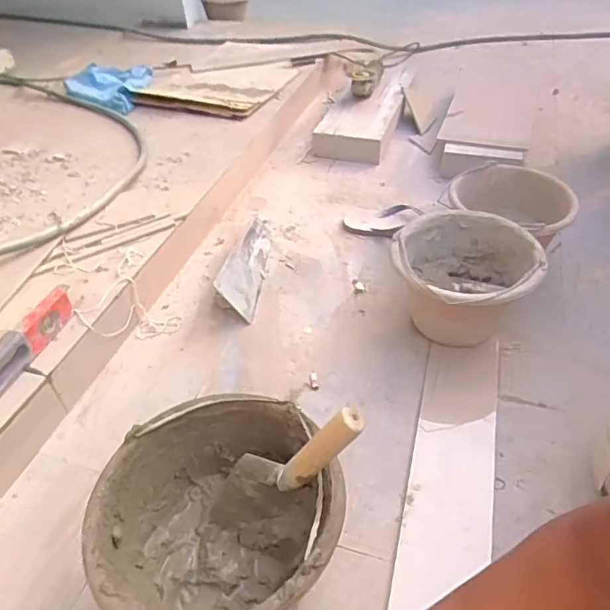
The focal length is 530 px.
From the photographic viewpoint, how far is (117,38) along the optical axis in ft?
6.025

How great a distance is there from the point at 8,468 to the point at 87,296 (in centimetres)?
30.5

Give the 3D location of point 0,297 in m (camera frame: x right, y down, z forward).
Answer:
(-0.558, -0.014, 0.972)

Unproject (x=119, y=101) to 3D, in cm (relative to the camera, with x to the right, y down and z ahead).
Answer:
(-52.3, -57.3, 149.7)

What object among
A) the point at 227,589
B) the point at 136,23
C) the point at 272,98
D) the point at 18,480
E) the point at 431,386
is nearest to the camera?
the point at 227,589

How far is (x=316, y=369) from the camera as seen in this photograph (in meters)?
0.937

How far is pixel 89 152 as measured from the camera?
133.7 cm

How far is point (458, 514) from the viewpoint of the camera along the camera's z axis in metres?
0.741

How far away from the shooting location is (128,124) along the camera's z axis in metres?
1.423

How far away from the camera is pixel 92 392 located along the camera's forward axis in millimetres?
934

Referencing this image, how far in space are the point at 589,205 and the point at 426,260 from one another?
0.633 meters

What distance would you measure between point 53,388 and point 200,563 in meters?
0.381

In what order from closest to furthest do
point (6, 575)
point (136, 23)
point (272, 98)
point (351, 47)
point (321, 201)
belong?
point (6, 575) → point (321, 201) → point (272, 98) → point (351, 47) → point (136, 23)

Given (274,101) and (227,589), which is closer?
(227,589)

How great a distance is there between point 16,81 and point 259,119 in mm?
793

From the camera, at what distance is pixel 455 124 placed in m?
1.538

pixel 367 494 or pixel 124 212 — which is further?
pixel 124 212

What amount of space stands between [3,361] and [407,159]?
1.097 m

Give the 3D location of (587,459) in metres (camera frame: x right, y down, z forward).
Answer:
(0.435, 0.238, 0.819)

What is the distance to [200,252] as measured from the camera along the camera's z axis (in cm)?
118.3

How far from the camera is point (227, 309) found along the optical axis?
101.5 cm

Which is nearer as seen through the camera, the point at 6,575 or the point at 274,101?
the point at 6,575

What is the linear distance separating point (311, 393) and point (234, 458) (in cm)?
22.5
